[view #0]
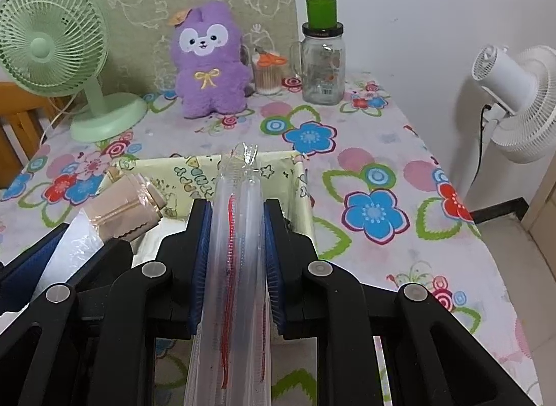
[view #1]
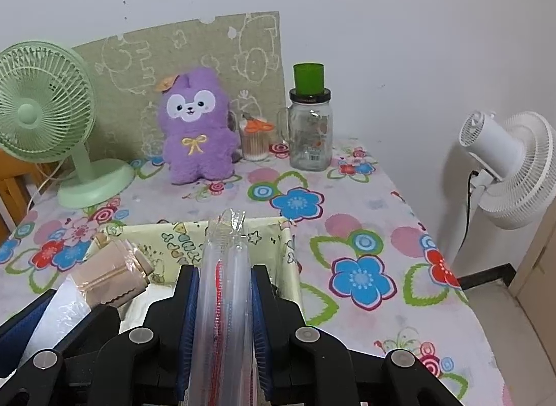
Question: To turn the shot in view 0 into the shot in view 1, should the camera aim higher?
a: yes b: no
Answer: a

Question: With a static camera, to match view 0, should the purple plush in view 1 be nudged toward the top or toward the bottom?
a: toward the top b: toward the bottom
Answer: a

